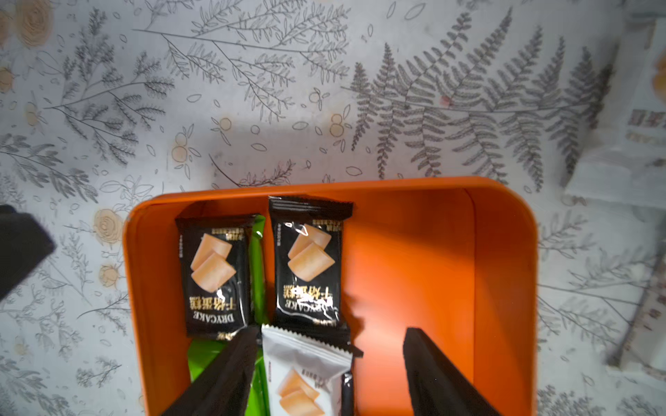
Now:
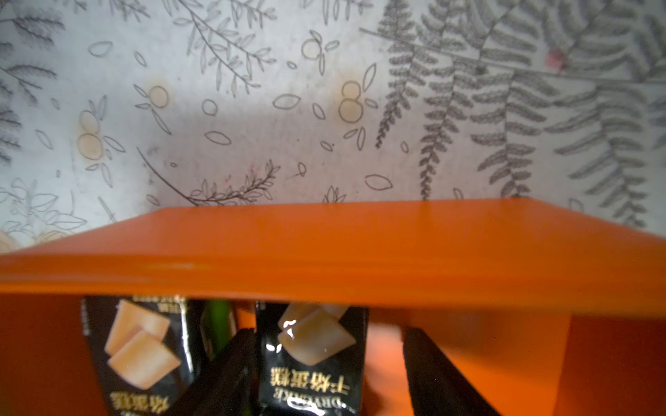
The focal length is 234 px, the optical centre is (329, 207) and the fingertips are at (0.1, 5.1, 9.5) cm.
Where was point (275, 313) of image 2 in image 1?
[286, 248]
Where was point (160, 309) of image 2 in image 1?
[226, 238]
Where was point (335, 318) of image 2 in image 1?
[321, 248]
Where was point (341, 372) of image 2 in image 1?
[326, 284]
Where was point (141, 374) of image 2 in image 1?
[211, 282]
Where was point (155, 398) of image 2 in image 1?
[217, 298]
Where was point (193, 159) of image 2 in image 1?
[243, 160]
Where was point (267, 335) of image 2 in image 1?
[281, 264]
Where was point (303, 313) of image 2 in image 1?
[303, 246]
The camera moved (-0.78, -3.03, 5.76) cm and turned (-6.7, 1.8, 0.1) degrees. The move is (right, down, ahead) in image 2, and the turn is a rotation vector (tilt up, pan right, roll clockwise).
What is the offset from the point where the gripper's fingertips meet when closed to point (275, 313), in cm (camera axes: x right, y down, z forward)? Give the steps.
Match in image 1: (286, 248)
Lens distortion: small
Corrected for the turn = (286, 248) rotated by (6.7, -1.8, -0.1) degrees = (279, 220)
Disparity in y = 220 − 313 = -93 px
Pixels from centre = 220 − 207 = 13 px
Depth = (focal length × move down − pixels from centre × move ahead) ÷ disparity = (234 × (-3.03) − 13 × 5.76) ÷ (-93) = (-709.02 − 74.88) ÷ (-93) = -783.9 ÷ (-93) = 8.4 cm
Right of the camera ≈ -2.0 cm
Down from the camera ≈ 3.6 cm
Offset = (right, down, depth) − fingertips = (-2.0, 3.6, 8.4) − (0.1, 5.1, 9.5) = (-2.1, -1.5, -1.1) cm
Would the fingertips close on that exact spot? no
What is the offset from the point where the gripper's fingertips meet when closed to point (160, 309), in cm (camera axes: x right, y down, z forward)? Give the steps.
Match in image 1: (226, 238)
Lens distortion: small
Corrected for the turn = (226, 238) rotated by (6.7, -1.8, -0.1) degrees = (218, 211)
Disparity in y = 211 − 309 = -98 px
Pixels from centre = 211 − 207 = 4 px
Depth = (focal length × move down − pixels from centre × move ahead) ÷ disparity = (234 × (-3.03) − 4 × 5.76) ÷ (-98) = (-709.02 − 23.04) ÷ (-98) = -732.06 ÷ (-98) = 7.5 cm
Right of the camera ≈ -5.4 cm
Down from the camera ≈ 3.0 cm
Offset = (right, down, depth) − fingertips = (-5.4, 3.0, 7.5) − (0.1, 5.1, 9.5) = (-5.5, -2.1, -2.0) cm
Would the fingertips close on that exact spot? no
